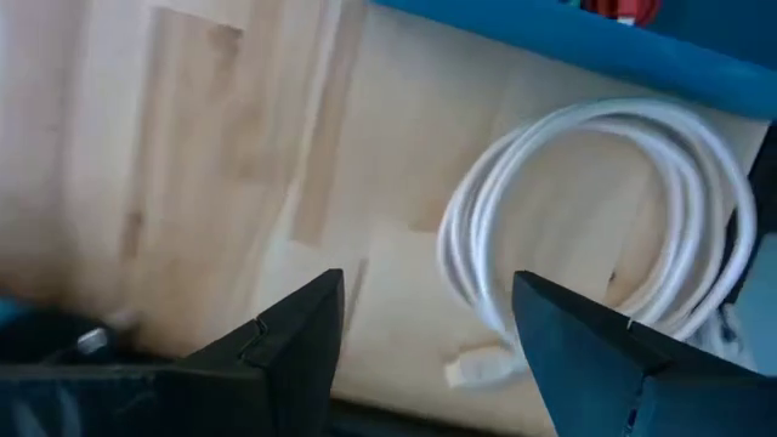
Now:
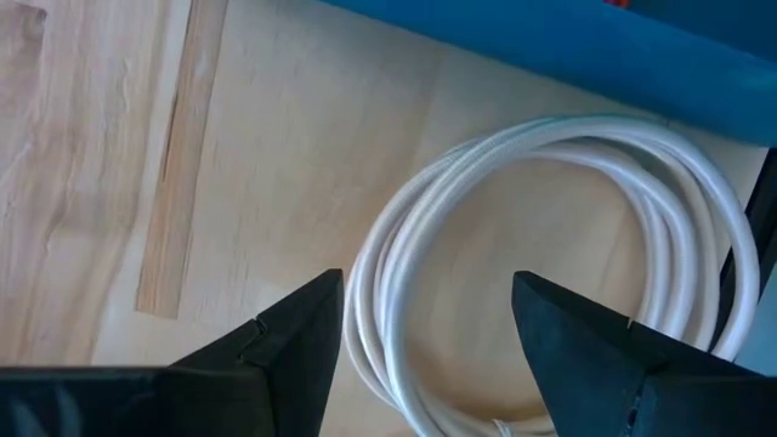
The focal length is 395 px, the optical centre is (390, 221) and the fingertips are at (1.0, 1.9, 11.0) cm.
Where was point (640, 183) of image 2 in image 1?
[662, 148]
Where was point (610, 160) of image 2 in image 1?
[638, 131]
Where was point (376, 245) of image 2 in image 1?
[465, 198]
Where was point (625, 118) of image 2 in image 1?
[651, 99]
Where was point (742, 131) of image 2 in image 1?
[745, 110]
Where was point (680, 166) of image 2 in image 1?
[695, 136]
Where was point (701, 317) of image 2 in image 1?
[709, 251]
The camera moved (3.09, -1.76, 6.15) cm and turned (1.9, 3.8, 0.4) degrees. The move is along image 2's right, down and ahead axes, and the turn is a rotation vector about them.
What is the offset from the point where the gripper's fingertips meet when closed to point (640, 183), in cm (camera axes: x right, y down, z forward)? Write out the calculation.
Match in image 1: (662, 148)
Lens distortion: small, but there's too little parallax to triangulate reliably
Depth ~ 14.6 cm
Right of the camera = (x - centre x) * depth / focal length = (640 - 390) * 14.6 / 395 = 9.2 cm
Down from the camera = (y - centre y) * depth / focal length = (183 - 221) * 14.6 / 395 = -1.4 cm
From the fingertips = (right, down, depth) - fingertips = (9.2, -1.4, 14.6) - (1.0, 1.9, 11.0) = (8.2, -3.3, 3.6) cm
Between the fingers? no
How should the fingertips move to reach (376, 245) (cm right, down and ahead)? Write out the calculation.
Match in image 1: (465, 198)
Lens distortion: small
With the camera's turn undone = (465, 198) rotated by (-1.9, -3.8, -0.4) degrees = (438, 211)
Shift in x = 438 - 376 = 62 px
Pixels from centre = 438 - 390 = 48 px
Depth = (focal length * move right - pixels from centre * move ahead) / shift = (395 * 3.09 - 48 * 6.15) / 62 = (1220.55 - 295.2) / 62 = 925.35 / 62 = 14.9 cm
Right of the camera = (x - centre x) * depth / focal length = (376 - 390) * 14.9 / 395 = -0.5 cm
Down from the camera = (y - centre y) * depth / focal length = (245 - 221) * 14.9 / 395 = 0.9 cm
From the fingertips = (right, down, depth) - fingertips = (-0.5, 0.9, 14.9) - (1.0, 1.9, 11.0) = (-1.5, -1.0, 3.9) cm
Between the fingers? no
